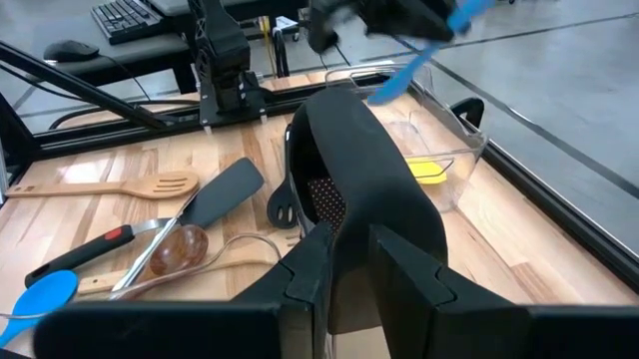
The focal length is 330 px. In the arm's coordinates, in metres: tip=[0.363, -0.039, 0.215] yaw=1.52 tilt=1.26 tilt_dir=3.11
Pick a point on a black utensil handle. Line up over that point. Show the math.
Black utensil handle: at (87, 252)
Where the gripper would land: (351, 269)
Error right in the picture ~ -0.299 m
Error up in the picture ~ 0.169 m
Picture right, in the arm's axes = (cos(yaw), sin(yaw)) = (cos(1.52), sin(1.52)) = (0.051, 0.999)
Picture up, in the arm's axes = (-sin(yaw), cos(yaw)) = (-0.999, 0.051)
Move = error right * picture right + error up * picture up = -0.299 * (0.051, 0.999) + 0.169 * (-0.999, 0.051) = (-0.184, -0.290) m
Target = tip + move = (0.363, -0.039) + (-0.184, -0.290) = (0.179, -0.329) m
Distance to move = sqrt((-0.184)**2 + (-0.290)**2) = 0.343 m
Lined up before the move (within 0.02 m)? 0.343 >= 0.02, so no
